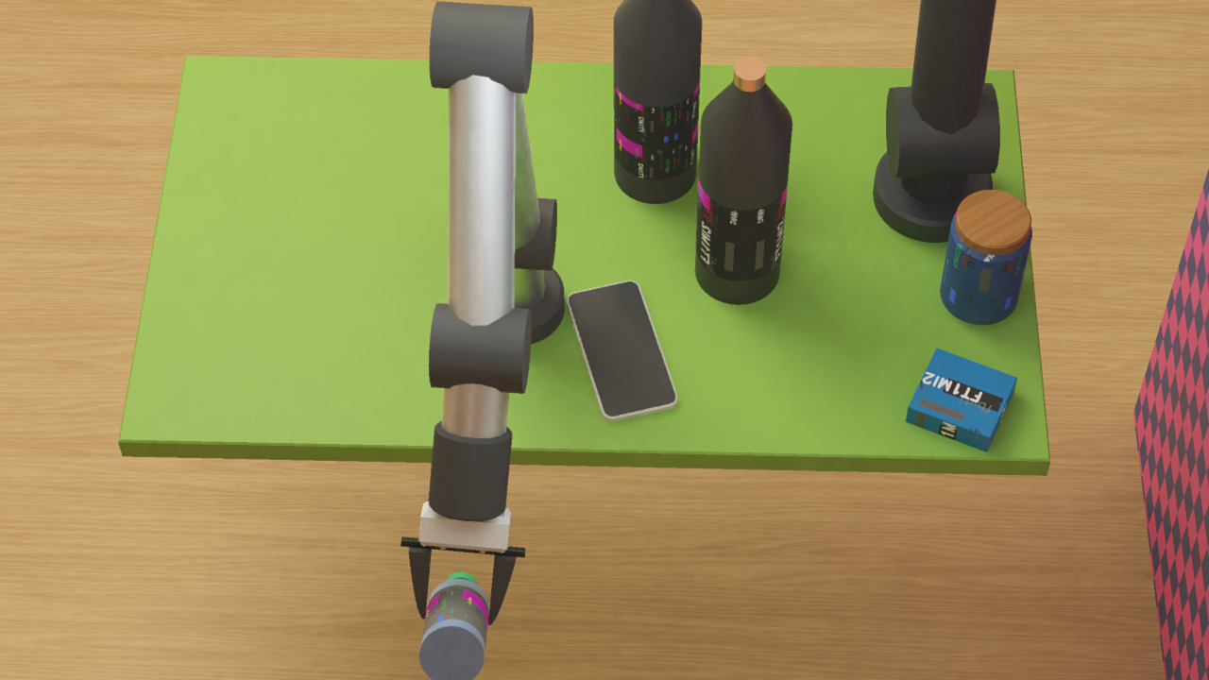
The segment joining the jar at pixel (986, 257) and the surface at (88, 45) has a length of 1.73 m.
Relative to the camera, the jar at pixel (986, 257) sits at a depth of 2.36 m.
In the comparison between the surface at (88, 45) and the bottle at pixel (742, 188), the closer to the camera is the bottle at pixel (742, 188).
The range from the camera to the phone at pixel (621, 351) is 2.42 m.
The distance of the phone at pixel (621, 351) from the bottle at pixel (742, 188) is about 0.22 m.
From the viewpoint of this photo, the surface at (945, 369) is 2.38 m away.
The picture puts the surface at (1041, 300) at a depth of 3.32 m.
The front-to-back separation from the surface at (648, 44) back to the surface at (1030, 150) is 1.12 m.
